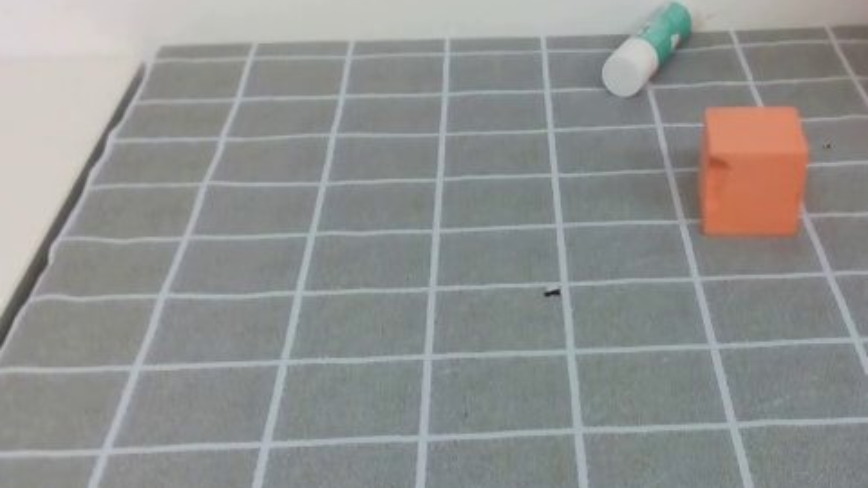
How wide is the orange cube where the fingers would close on it? Give it in millimetres.
39 mm
The orange cube and the white-green tube: which of them is farther from the lens?
The white-green tube
Quick check: how far is the white-green tube at (639, 58) from the orange cube at (754, 150)? Give it in millimetres.
140 mm
